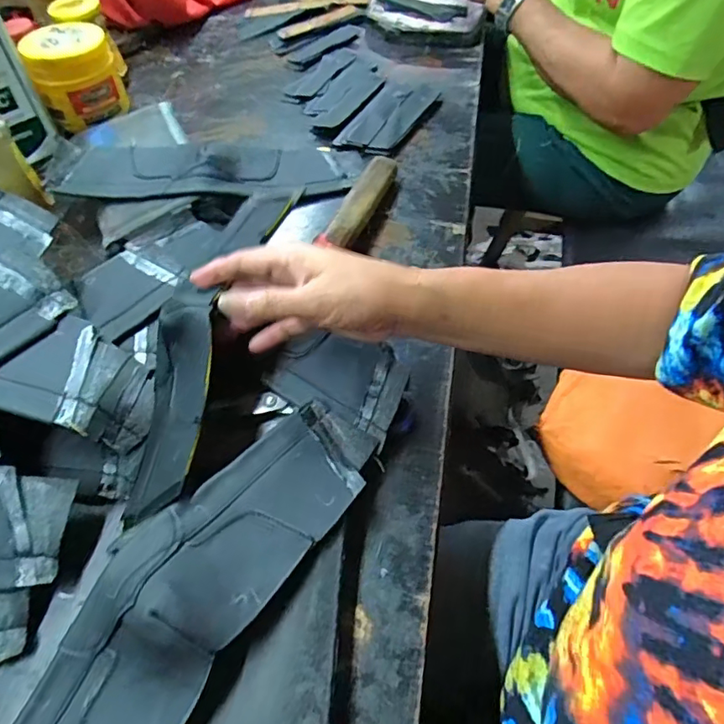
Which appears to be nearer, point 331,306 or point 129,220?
point 331,306

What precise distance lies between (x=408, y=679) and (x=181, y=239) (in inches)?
16.38

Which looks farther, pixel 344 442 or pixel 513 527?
pixel 513 527

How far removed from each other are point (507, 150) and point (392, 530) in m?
0.610

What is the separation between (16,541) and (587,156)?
0.796m

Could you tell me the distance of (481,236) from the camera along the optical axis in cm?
152.8

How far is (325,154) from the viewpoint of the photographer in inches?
23.65

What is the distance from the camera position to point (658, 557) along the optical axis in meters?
0.236

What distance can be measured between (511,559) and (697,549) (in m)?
0.225

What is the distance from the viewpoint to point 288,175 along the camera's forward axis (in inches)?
22.76

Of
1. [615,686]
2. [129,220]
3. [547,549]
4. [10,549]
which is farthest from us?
[129,220]

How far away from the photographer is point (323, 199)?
0.569 metres

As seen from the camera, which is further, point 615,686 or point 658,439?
point 658,439

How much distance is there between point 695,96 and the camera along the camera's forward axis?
26.22 inches

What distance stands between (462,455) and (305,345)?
0.805 meters

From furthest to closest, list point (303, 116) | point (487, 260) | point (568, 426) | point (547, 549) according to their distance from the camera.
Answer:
1. point (487, 260)
2. point (303, 116)
3. point (568, 426)
4. point (547, 549)

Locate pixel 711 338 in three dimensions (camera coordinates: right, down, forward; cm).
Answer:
(20.4, -1.4, 32.2)

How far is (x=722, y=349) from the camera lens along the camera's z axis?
1.063 ft

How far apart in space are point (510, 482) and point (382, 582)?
0.842 m

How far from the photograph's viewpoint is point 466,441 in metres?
1.176

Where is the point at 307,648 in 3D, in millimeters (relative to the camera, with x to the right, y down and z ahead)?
(-32, 166, 318)

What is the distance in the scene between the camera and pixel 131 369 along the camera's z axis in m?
0.441

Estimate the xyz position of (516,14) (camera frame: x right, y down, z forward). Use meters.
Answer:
(0.193, -0.435, 0.663)
